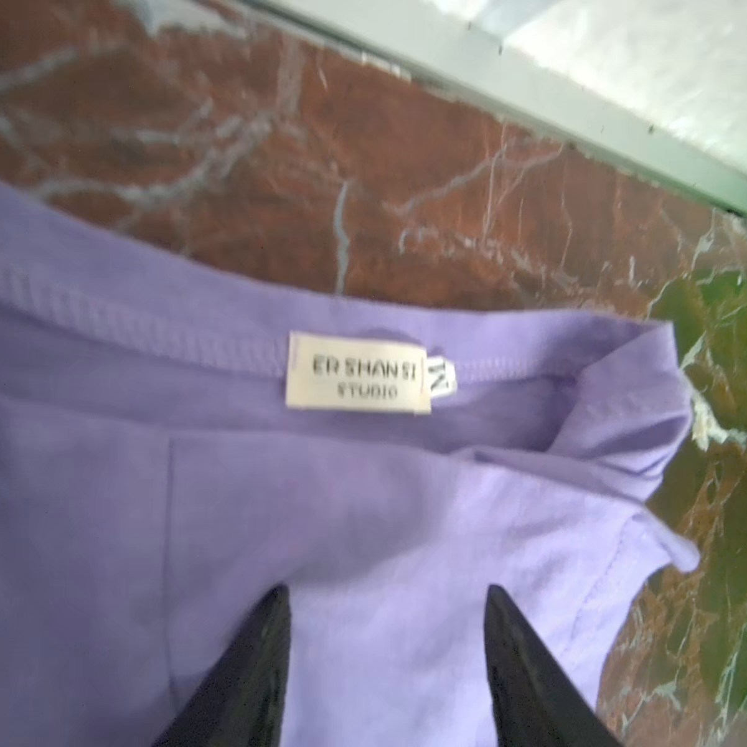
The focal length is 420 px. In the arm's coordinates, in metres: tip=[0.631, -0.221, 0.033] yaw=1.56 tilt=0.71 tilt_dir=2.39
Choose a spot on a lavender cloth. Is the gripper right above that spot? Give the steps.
Lavender cloth: at (61, 480)
Spot straight below the gripper: (356, 590)
Gap right in the image ≈ -0.060 m
Gap up in the image ≈ 0.031 m
Image right, in the arm's axes = (cos(yaw), sin(yaw)) = (cos(1.56), sin(1.56)) = (0.011, 1.000)
Image up, in the arm's axes = (-sin(yaw), cos(yaw)) = (-1.000, 0.011)
Move = gap right × image right + gap up × image up = -0.060 × (0.011, 1.000) + 0.031 × (-1.000, 0.011) = (-0.032, -0.060) m
Goal = tip + move = (0.631, -0.221) + (-0.032, -0.060) = (0.599, -0.281) m
Distance to move = √((-0.032)² + (-0.060)²) = 0.068 m
Lined up (within 0.02 m)? 0.068 ≥ 0.02, so no
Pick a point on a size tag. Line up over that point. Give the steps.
Size tag: at (344, 375)
Spot straight below the gripper: (356, 590)
Gap right in the image ≈ -0.004 m
Gap up in the image ≈ 0.051 m
Image right, in the arm's axes = (cos(yaw), sin(yaw)) = (cos(1.56), sin(1.56)) = (0.011, 1.000)
Image up, in the arm's axes = (-sin(yaw), cos(yaw)) = (-1.000, 0.011)
Move = gap right × image right + gap up × image up = -0.004 × (0.011, 1.000) + 0.051 × (-1.000, 0.011) = (-0.051, -0.003) m
Goal = tip + move = (0.631, -0.221) + (-0.051, -0.003) = (0.580, -0.224) m
Distance to move = √((-0.051)² + (-0.003)²) = 0.051 m
Lined up to begin with (within 0.02 m)? 0.051 ≥ 0.02, so no
